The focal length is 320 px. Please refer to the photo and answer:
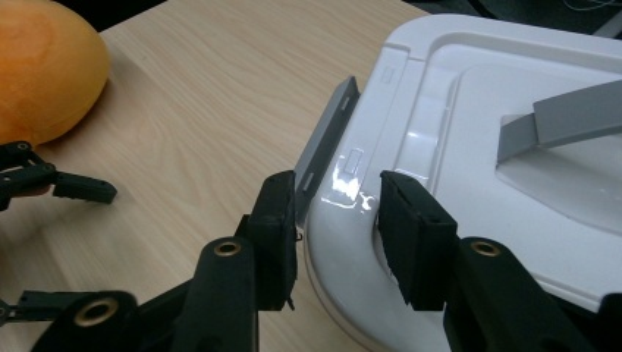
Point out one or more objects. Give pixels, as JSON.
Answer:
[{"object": "grey latch", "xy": [327, 140]}, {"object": "white lid", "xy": [471, 96]}, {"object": "grey arched handle", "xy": [565, 119]}]

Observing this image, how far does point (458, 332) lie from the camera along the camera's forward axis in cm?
6.6

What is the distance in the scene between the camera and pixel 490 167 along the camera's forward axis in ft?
0.488

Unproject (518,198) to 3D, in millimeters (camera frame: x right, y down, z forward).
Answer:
(91, 10, 138)

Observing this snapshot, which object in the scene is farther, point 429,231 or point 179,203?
point 179,203

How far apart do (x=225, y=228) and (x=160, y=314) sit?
0.193 meters

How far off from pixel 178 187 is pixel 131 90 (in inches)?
5.76

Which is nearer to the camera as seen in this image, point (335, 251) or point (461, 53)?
point (335, 251)

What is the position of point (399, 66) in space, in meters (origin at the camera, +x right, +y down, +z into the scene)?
(0.049, -0.060, 0.175)

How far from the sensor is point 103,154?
294mm

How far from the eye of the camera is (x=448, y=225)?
0.229 ft

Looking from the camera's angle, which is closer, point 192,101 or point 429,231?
point 429,231

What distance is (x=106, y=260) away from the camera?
24.0 cm

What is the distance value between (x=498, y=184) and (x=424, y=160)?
0.033 m

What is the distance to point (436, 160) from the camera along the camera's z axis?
150mm

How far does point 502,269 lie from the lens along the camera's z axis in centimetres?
6.1

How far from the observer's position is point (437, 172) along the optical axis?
0.145 metres

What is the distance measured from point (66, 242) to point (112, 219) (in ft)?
0.119
